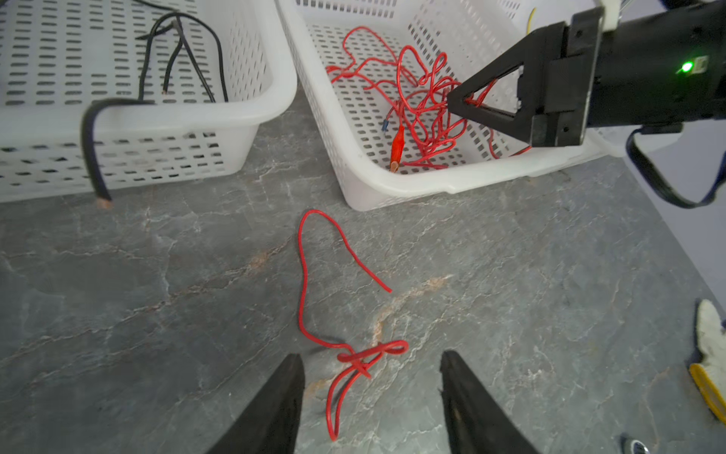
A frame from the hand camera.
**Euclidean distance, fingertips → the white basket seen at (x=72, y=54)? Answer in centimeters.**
Roughly 33.8 cm.

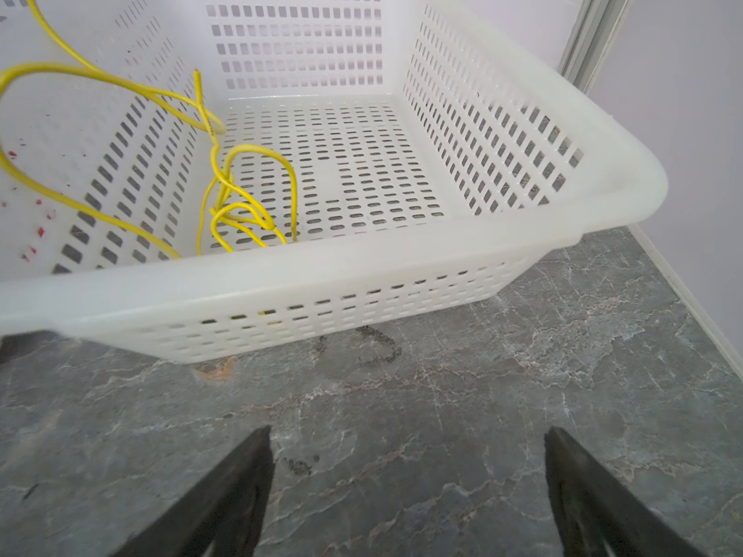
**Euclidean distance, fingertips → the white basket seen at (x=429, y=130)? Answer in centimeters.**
Roughly 26.4 cm.

